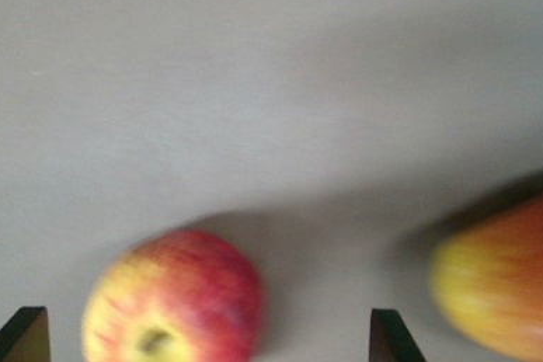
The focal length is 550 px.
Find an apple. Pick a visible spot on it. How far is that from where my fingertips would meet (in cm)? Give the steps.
Where the fingertips would meet: at (208, 337), depth ≈ 16.4 cm
Apple: at (174, 314), depth ≈ 19.8 cm
Ahead = object depth − fingertip depth = 19.8 − 16.4 = 3.4 cm
Right of the fingertips ≈ -1.5 cm
Down from the fingertips ≈ 0.4 cm
Total distance = √(ahead² + right² + down²) = √(3.4² + (-1.5)² + 0.4²) = 3.7 cm
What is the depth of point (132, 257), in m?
0.212
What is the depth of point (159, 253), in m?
0.208
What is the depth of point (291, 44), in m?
0.243
